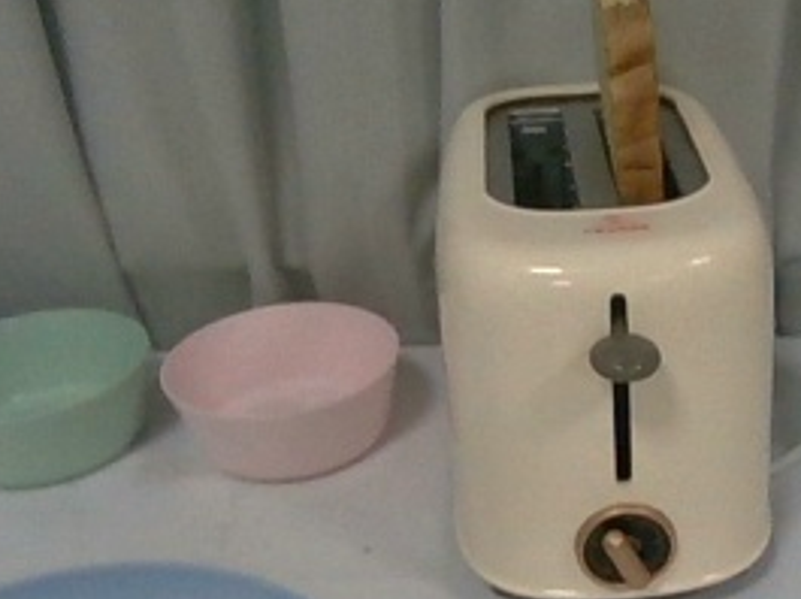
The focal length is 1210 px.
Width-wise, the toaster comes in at 12.4 centimetres.
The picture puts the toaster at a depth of 43.1 centimetres.
